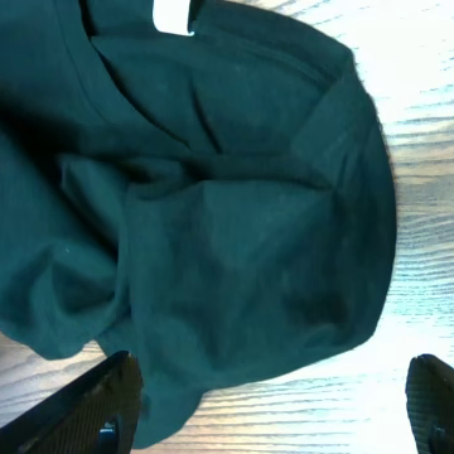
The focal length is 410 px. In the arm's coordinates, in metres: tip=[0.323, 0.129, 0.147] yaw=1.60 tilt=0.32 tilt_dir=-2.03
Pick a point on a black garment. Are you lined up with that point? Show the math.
Black garment: pixel (143, 169)
Where the gripper would land: (346, 220)
Gap right in the picture ~ -0.125 m
Gap up in the picture ~ 0.023 m
Picture right, in the arm's axes = (cos(yaw), sin(yaw)) = (cos(1.60), sin(1.60)) = (-0.029, 1.000)
Picture up, in the arm's axes = (-sin(yaw), cos(yaw)) = (-1.000, -0.029)
Move = gap right * picture right + gap up * picture up = -0.125 * (-0.029, 1.000) + 0.023 * (-1.000, -0.029) = (-0.019, -0.126) m
Target = tip + move = (0.323, 0.129) + (-0.019, -0.126) = (0.304, 0.003) m
Distance to move = sqrt((-0.019)**2 + (-0.126)**2) = 0.127 m
Lined up (within 0.02 m)? 0.127 >= 0.02, so no
